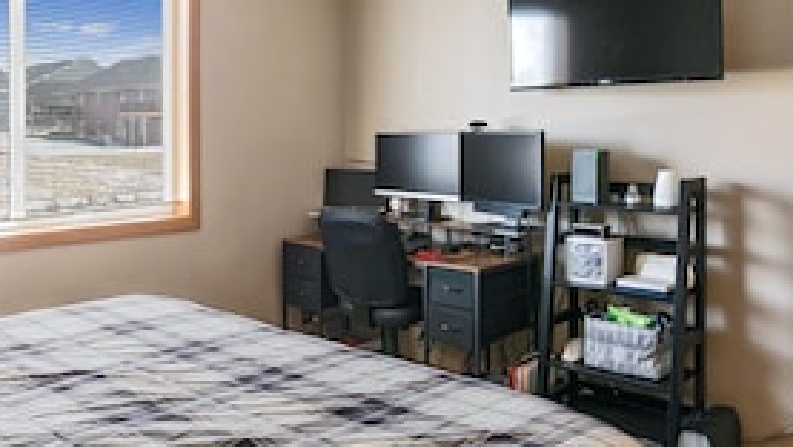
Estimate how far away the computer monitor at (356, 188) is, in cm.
429.3
